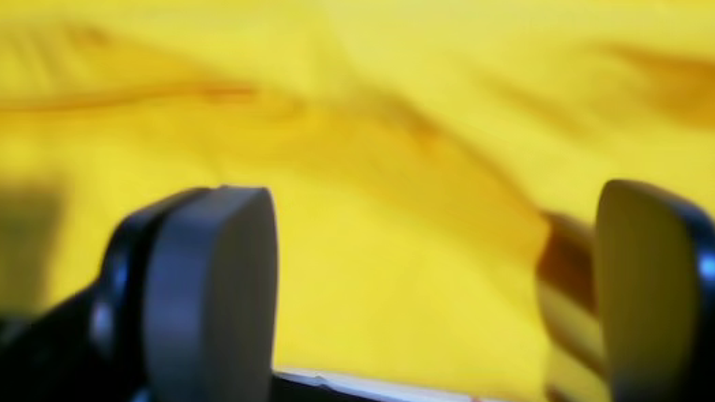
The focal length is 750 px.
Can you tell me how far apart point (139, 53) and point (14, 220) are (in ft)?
0.406

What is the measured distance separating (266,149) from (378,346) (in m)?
0.089

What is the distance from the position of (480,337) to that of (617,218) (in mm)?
149

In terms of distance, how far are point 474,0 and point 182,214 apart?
6.58 inches

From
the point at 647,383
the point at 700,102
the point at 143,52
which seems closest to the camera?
the point at 647,383

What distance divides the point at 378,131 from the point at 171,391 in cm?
20.0

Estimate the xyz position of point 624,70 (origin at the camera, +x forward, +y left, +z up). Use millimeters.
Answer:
(207, -75, 37)

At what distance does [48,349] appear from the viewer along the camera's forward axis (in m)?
0.080

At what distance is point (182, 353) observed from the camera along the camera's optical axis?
0.267 ft

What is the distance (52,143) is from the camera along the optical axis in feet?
1.150

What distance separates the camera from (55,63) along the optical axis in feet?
1.043

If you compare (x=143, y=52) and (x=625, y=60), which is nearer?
(x=625, y=60)

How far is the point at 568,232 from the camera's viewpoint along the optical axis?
0.229 m

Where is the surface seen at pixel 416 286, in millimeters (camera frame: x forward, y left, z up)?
(258, -21, -30)

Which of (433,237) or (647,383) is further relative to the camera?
(433,237)

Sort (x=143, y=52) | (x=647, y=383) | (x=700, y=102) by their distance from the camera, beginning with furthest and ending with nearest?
(x=143, y=52) → (x=700, y=102) → (x=647, y=383)

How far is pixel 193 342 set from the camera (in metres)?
0.081

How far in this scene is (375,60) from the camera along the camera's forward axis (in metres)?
0.235

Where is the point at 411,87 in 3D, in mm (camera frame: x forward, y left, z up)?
(230, -17, 34)

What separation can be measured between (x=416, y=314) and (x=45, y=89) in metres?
0.187

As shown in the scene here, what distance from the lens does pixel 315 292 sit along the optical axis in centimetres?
27.5

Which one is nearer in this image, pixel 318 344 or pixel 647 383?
pixel 647 383

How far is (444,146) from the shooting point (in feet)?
0.862
